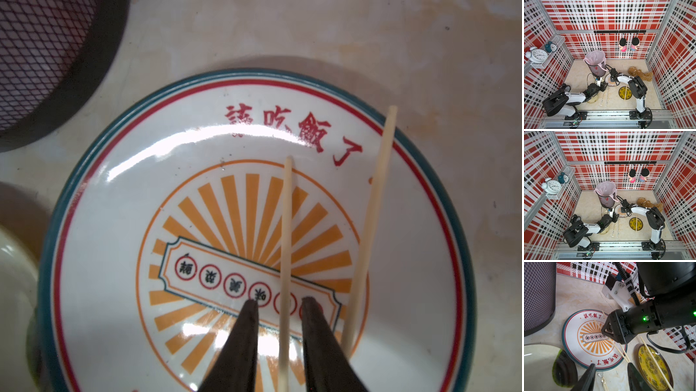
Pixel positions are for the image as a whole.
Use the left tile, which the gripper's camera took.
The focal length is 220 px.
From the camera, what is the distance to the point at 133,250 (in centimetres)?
12.8

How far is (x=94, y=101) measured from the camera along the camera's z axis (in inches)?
5.48

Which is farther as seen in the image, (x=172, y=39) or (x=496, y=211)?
(x=172, y=39)

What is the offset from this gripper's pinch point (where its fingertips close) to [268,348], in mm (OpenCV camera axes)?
(-3, 27, 23)

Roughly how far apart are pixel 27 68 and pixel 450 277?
0.702 feet

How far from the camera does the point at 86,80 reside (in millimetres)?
131

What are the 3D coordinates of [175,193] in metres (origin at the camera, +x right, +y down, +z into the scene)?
(-0.047, -0.002, 0.125)

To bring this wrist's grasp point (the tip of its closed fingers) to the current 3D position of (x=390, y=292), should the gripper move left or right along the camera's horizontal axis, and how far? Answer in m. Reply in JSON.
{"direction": "right", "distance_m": 0.057}

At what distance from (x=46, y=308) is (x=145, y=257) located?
0.151ft

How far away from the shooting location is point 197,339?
0.124m

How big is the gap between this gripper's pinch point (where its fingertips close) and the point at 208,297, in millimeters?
46

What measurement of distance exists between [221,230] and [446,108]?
136 mm

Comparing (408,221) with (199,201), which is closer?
(408,221)

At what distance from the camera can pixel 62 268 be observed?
11.8cm

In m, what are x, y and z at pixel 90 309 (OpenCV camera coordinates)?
(-0.090, 0.056, 0.124)

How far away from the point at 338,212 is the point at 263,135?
0.054 m

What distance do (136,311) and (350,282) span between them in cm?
11.8

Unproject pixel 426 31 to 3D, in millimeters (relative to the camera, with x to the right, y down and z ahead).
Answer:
(91, -84, 112)

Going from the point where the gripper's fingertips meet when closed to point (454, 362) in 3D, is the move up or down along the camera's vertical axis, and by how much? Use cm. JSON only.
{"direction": "down", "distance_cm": 1.9}

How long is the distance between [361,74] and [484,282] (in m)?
0.123

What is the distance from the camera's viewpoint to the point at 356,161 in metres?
0.104

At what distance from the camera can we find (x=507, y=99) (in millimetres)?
106

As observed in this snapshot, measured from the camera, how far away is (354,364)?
111 mm

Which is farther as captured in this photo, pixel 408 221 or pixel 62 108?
pixel 62 108

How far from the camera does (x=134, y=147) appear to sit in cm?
11.5
